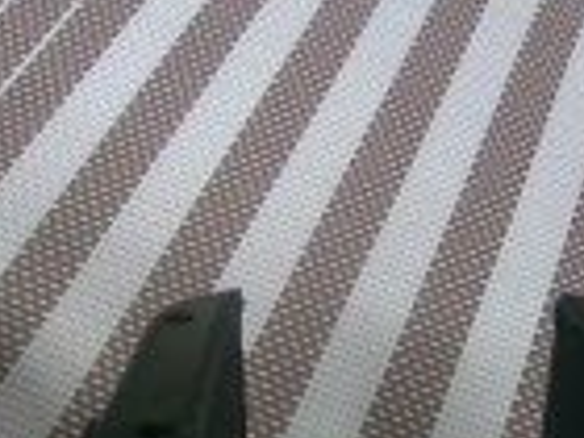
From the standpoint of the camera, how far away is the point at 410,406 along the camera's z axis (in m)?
0.153

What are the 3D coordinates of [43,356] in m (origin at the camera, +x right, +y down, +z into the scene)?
(-0.041, 0.023, 0.150)

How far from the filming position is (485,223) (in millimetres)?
179

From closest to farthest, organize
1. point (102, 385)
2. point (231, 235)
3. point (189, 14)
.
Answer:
1. point (102, 385)
2. point (231, 235)
3. point (189, 14)

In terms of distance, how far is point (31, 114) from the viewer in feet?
0.595

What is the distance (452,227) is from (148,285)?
0.060 m

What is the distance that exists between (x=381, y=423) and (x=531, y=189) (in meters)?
0.064

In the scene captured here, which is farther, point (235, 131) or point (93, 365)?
point (235, 131)

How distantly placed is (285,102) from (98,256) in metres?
0.053

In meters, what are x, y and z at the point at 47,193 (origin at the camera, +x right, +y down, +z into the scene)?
(-0.045, -0.004, 0.170)

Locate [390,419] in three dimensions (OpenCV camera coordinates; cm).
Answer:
(1.7, 3.4, 15.1)

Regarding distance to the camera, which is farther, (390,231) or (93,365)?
(390,231)

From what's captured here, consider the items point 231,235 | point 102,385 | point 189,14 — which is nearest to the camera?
point 102,385

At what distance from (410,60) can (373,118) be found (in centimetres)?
2.1

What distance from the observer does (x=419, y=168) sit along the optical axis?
0.608ft

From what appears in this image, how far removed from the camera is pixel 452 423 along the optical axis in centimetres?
15.2

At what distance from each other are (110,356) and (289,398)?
31 mm

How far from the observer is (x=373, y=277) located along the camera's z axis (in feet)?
0.550

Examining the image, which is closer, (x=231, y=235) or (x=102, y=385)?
(x=102, y=385)

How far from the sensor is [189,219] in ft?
0.561

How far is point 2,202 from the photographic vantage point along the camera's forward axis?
16.8 cm

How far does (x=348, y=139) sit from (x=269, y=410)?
0.063m

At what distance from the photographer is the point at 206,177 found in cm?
17.7
